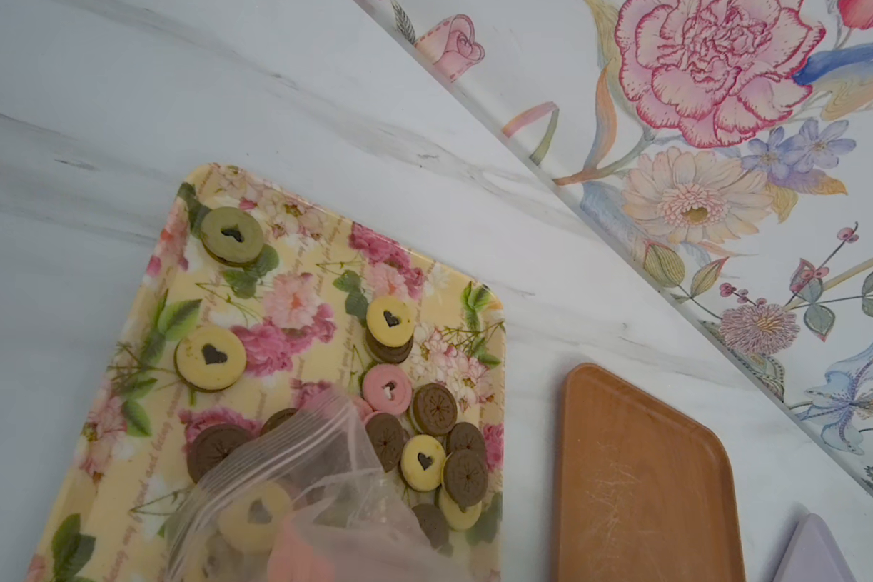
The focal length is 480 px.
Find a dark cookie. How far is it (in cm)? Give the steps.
Pixel: (432, 401)
Edges: (422, 386), (445, 433)
Apparent span = √((445 − 422)² + (433 − 386)²) = 52 px
Real span ≈ 3.0 cm
Depth = focal length × real span / apparent span = 480 × 3.0 / 52 = 27.7 cm
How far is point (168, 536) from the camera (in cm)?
20.4
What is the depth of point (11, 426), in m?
0.190
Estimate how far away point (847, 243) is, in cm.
46.2
